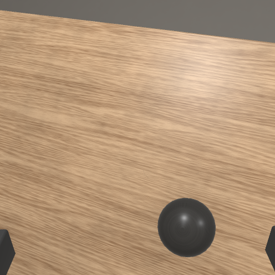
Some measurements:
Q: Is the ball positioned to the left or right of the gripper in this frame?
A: Right.
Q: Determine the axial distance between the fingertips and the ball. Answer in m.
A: Approx. 0.113 metres.
